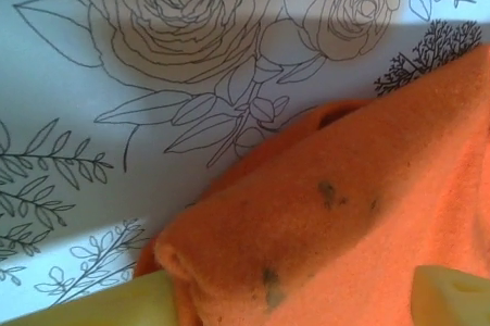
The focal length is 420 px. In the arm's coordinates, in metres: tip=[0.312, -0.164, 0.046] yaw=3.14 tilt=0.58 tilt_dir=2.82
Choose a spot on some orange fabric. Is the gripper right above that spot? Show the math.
Orange fabric: at (468, 171)
Where the gripper would land: (236, 198)
Gap right in the picture ≈ 0.065 m
Gap up in the picture ≈ -0.004 m
Picture right, in the arm's axes = (cos(yaw), sin(yaw)) = (cos(3.14), sin(3.14)) = (-1.000, 0.002)
Picture up, in the arm's axes = (-sin(yaw), cos(yaw)) = (-0.002, -1.000)
Move = gap right × picture right + gap up × picture up = 0.065 × (-1.000, 0.002) + (-0.004) × (-0.002, -1.000) = (-0.065, 0.004) m
New position = tip + move = (0.312, -0.164) + (-0.065, 0.004) = (0.247, -0.160) m
Length of the move = √((-0.065)² + 0.004²) = 0.065 m
Lined up (within 0.02 m)? 0.065 ≥ 0.02, so no
